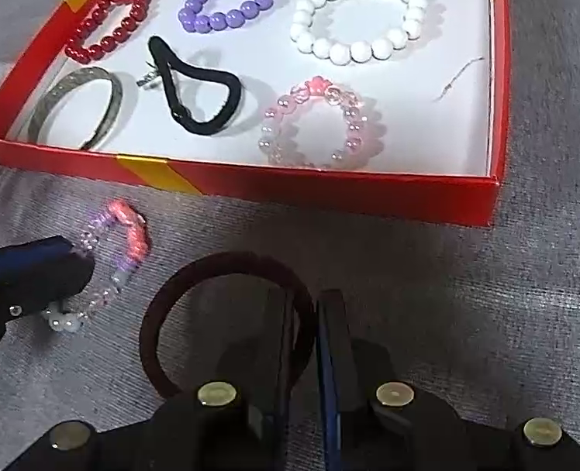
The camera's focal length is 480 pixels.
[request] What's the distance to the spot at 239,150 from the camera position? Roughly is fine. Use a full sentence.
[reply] The estimated depth of the spot at 239,150 from the camera is 19 centimeters.
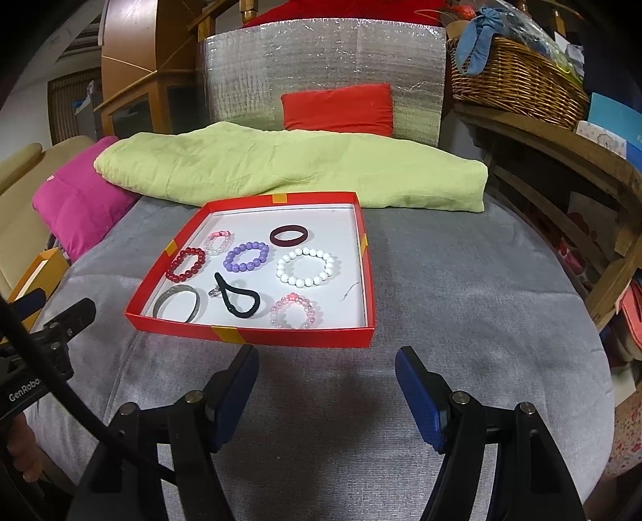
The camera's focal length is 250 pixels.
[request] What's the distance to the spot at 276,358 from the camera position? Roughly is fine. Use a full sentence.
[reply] The estimated depth of the spot at 276,358 from the camera is 21 centimeters.
